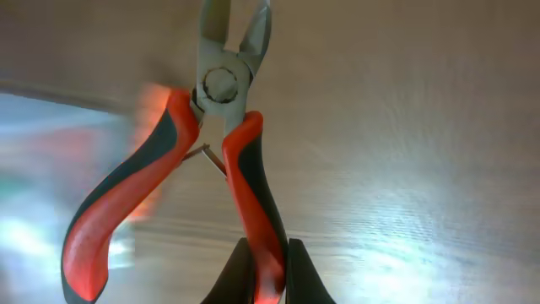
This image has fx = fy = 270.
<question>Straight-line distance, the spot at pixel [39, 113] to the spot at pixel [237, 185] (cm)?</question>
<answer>roughly 24.8 centimeters</answer>
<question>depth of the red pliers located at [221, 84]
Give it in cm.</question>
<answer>roughly 8.2 centimeters</answer>
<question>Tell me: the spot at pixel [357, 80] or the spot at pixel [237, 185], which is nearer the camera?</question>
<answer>the spot at pixel [237, 185]</answer>
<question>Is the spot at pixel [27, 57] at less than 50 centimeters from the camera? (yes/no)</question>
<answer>yes</answer>
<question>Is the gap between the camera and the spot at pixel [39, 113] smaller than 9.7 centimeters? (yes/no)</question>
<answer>no</answer>
